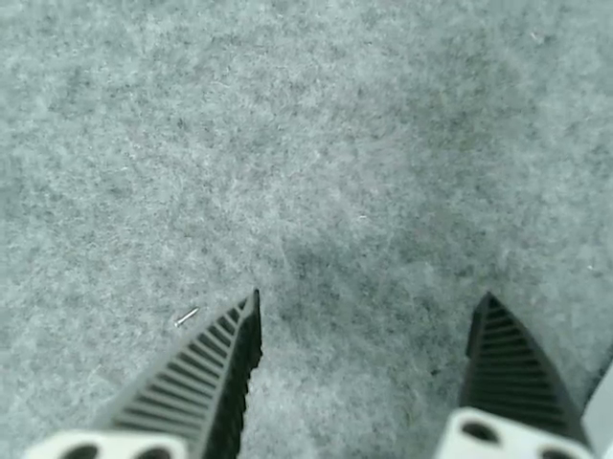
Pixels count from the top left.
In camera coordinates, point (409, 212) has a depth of 13.5 centimeters.
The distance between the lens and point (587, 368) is 14.0 centimeters.
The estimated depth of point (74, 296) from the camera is 13.0 centimeters.
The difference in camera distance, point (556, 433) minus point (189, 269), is -6.0 centimeters.
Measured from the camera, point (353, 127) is 13.5 centimeters away.
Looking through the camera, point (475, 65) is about 13.5 centimeters away.
